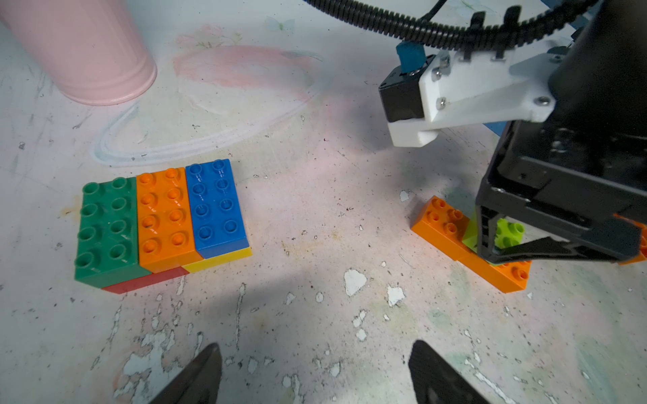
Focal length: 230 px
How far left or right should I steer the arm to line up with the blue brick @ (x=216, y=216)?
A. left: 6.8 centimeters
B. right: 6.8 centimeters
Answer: A
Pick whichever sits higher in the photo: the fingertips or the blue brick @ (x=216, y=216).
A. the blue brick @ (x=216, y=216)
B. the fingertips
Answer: A
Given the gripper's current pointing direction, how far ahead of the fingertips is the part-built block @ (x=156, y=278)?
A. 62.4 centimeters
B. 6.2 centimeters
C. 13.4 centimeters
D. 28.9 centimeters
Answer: B
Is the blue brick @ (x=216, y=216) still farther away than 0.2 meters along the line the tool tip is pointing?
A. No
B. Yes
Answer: A
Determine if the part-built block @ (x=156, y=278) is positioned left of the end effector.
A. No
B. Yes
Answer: B
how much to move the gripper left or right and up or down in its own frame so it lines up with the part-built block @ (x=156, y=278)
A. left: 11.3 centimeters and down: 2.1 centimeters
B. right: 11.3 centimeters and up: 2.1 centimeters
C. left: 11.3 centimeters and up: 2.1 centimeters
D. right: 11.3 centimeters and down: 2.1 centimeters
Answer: A
